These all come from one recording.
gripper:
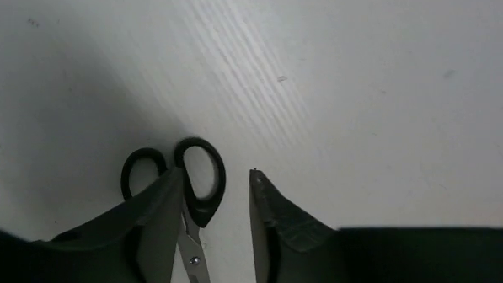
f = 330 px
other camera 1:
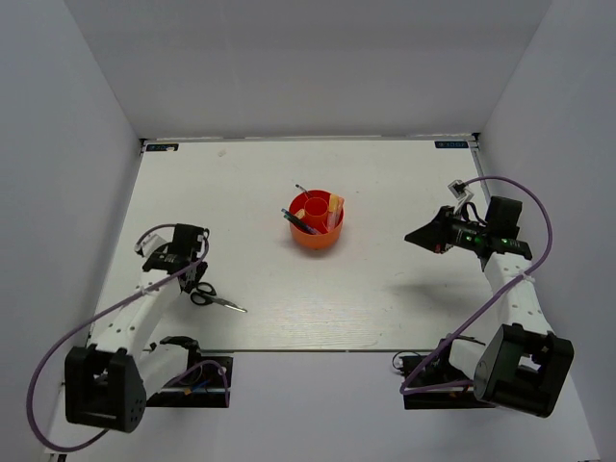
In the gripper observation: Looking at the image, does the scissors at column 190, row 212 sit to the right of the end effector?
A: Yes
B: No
B
